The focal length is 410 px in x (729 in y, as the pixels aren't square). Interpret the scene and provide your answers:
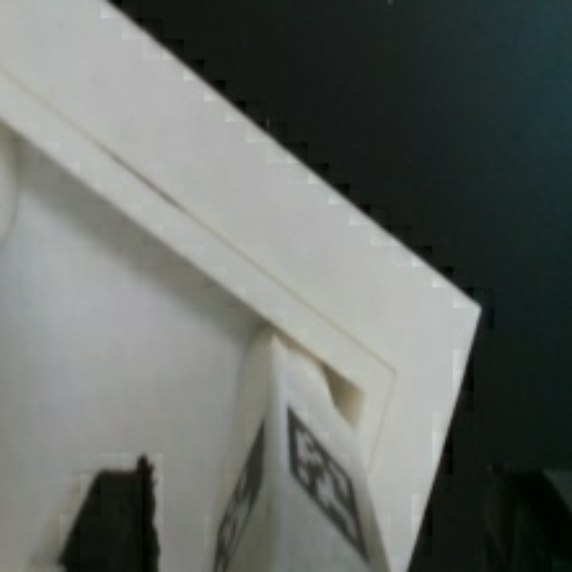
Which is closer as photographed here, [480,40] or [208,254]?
[208,254]

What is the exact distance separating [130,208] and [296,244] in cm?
4.7

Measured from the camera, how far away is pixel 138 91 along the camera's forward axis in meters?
0.113

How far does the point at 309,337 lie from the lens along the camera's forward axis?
0.407 ft

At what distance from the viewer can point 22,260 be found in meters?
0.141

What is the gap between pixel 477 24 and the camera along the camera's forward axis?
14.6 centimetres

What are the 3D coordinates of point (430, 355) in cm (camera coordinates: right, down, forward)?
(4.5, 1.2, 12.7)

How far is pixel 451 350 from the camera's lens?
12.7 centimetres

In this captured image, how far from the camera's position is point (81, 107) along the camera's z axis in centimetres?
11.3

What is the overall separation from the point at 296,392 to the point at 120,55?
7.0 cm

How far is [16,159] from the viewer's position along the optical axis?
136 mm

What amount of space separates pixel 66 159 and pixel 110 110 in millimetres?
14

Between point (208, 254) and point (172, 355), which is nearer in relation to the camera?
point (208, 254)

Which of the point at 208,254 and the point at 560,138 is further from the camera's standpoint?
the point at 560,138

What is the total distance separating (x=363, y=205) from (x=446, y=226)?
32 millimetres

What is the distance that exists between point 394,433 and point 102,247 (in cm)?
10.4

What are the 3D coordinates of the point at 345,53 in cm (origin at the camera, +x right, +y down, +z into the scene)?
(2.1, -4.6, 14.4)

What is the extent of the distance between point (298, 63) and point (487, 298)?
0.088 m

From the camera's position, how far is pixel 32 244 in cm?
14.0

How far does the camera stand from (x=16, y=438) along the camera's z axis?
0.148 meters

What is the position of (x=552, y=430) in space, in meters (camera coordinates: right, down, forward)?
(0.108, 0.033, 0.165)
